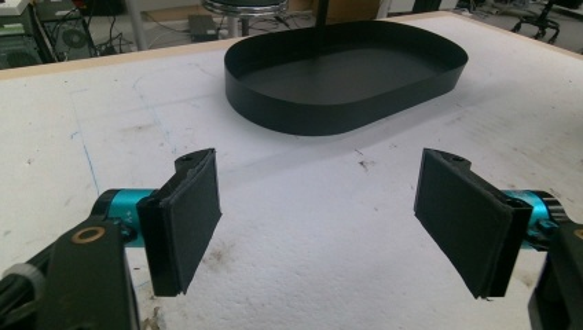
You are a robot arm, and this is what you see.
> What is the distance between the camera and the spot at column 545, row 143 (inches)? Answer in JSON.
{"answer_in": 10.9}
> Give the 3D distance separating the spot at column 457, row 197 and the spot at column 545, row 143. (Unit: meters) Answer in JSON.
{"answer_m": 0.273}
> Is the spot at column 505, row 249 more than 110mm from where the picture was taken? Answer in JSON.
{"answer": false}
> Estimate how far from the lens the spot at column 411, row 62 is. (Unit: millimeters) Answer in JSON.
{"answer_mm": 396}
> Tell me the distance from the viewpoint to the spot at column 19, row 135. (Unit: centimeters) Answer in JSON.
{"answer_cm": 22.2}
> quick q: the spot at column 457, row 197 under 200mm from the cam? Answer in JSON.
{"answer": true}
